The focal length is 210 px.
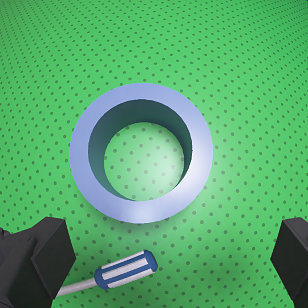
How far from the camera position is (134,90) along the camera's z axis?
156 millimetres

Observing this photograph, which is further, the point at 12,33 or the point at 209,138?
the point at 12,33

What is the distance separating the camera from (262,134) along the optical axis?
0.197 m

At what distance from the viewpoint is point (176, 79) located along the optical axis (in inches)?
8.35

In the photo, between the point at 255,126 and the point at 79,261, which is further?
the point at 255,126

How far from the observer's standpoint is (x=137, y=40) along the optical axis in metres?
0.226

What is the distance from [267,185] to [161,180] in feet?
0.354

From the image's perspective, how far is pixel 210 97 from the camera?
0.678 feet

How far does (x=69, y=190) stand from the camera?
0.615 feet

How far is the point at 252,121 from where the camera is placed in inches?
7.88

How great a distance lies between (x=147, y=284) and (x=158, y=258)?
29mm

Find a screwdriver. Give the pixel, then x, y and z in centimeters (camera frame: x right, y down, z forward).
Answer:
[116, 273], at (-3.2, 9.8, 14.9)

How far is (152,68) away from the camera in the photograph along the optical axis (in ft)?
0.709

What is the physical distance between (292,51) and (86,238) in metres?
0.350

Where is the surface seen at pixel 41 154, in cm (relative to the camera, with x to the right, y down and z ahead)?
(-11.9, 0.0, 19.6)

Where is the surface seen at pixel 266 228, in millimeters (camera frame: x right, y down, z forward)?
(110, 74, 175)

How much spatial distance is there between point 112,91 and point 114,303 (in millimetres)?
193

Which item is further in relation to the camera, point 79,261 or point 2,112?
point 2,112
